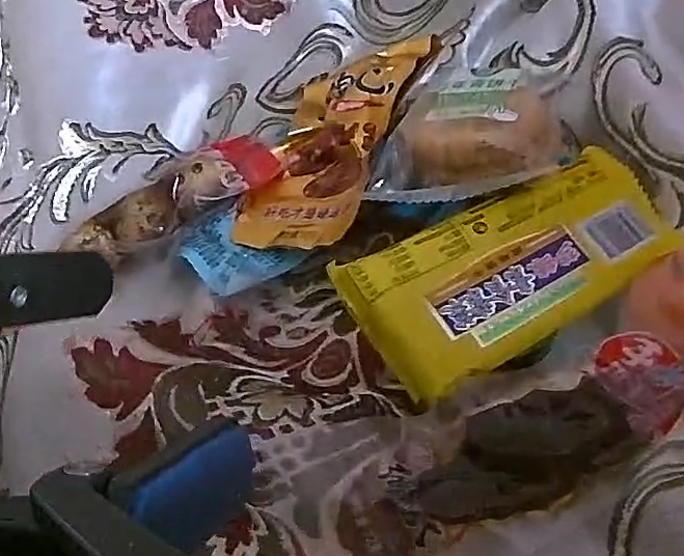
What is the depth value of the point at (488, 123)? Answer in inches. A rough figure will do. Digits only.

9

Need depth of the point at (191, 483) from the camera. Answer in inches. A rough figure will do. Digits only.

4

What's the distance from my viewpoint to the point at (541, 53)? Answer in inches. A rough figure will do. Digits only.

11

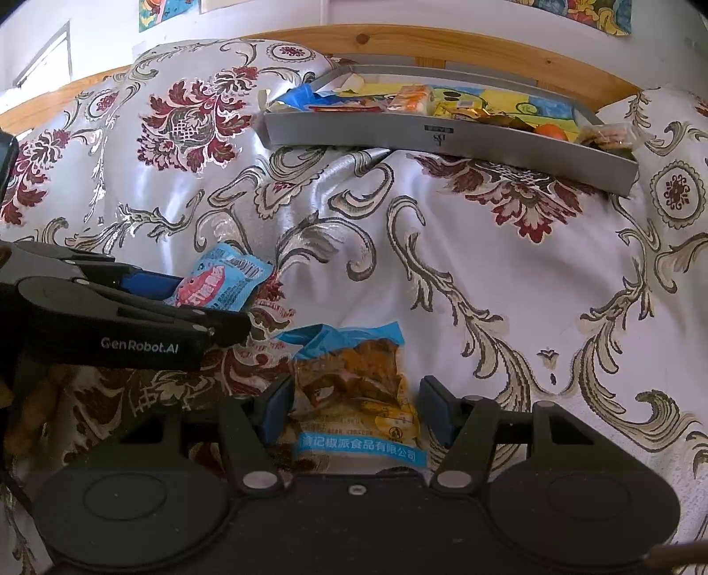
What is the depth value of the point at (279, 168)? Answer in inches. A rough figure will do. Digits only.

12

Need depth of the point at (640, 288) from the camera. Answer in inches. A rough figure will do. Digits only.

6

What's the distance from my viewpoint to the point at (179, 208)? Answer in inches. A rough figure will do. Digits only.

10

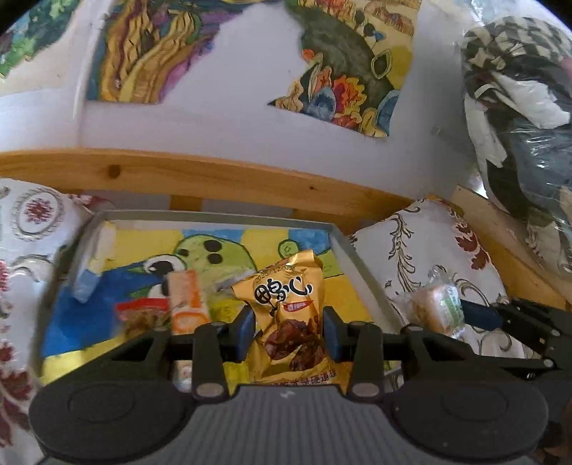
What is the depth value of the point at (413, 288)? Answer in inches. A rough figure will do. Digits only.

13

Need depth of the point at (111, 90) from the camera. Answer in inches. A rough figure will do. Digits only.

11

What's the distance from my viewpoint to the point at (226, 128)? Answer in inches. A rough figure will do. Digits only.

14

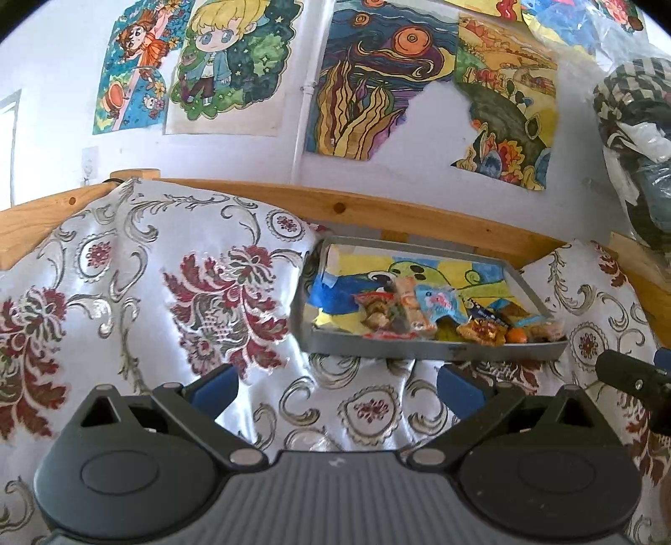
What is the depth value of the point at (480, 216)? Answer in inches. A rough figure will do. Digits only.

23

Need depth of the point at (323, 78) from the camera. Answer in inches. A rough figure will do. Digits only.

19

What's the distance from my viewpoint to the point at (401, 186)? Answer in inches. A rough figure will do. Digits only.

23

